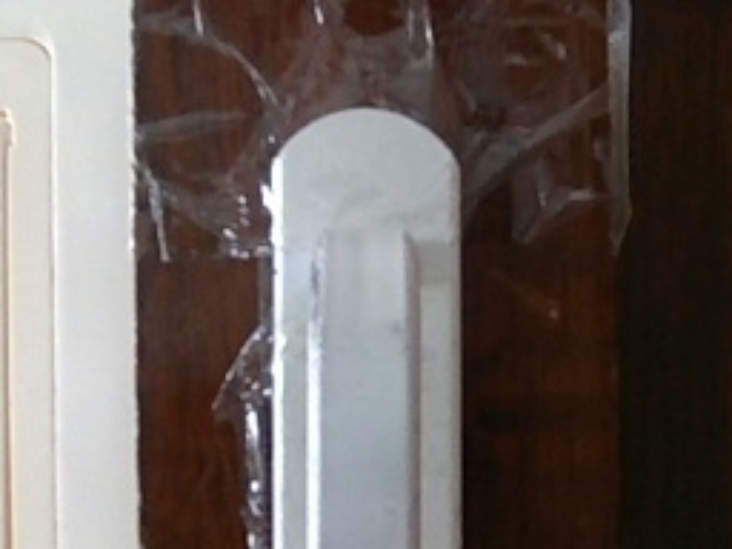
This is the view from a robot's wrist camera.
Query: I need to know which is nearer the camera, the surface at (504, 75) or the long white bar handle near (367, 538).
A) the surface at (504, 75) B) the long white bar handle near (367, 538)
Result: B
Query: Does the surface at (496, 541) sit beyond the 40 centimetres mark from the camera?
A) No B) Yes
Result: A
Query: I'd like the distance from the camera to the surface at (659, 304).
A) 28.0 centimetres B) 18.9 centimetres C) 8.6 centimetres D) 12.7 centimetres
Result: A
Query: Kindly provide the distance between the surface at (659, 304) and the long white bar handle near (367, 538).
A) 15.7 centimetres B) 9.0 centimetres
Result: A
